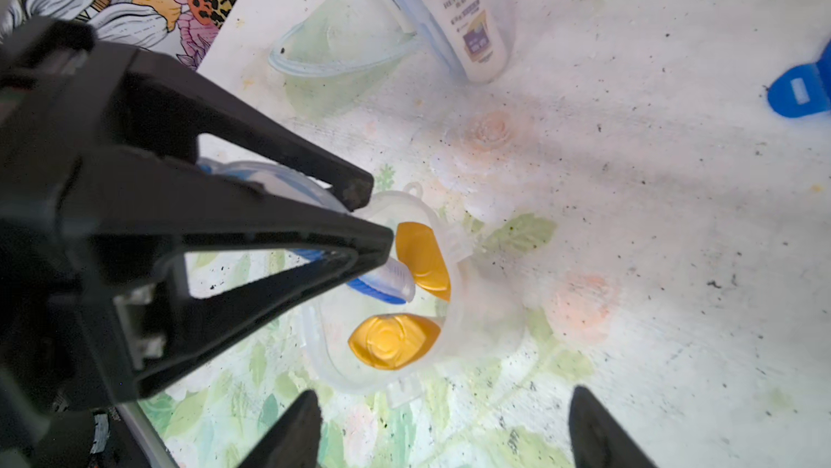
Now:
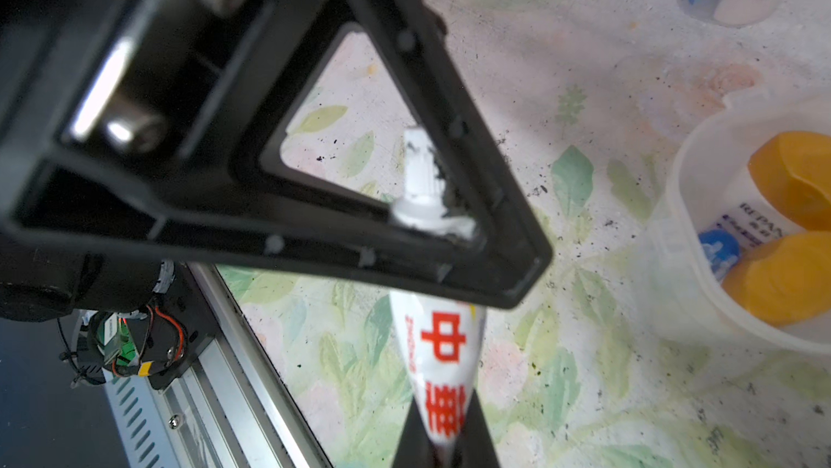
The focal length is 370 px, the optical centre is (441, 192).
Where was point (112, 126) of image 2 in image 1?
moved
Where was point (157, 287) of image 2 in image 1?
[94, 448]
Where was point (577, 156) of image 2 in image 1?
hidden
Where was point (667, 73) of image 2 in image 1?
[447, 135]
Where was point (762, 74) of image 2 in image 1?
[509, 115]
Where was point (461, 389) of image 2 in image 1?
moved
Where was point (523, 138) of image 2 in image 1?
hidden
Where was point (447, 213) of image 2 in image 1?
moved
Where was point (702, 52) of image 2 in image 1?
[468, 109]
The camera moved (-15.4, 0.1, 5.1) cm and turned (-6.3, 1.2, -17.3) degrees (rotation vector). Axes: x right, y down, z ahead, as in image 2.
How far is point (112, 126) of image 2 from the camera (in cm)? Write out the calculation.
In image 1: it moved, so can't triangulate
Estimated depth ≈ 5.0 cm
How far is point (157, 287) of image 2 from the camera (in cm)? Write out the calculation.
In image 1: (94, 448)
Lens distortion: small, but non-square pixels can throw off triangulation
Estimated depth ≈ 33.5 cm
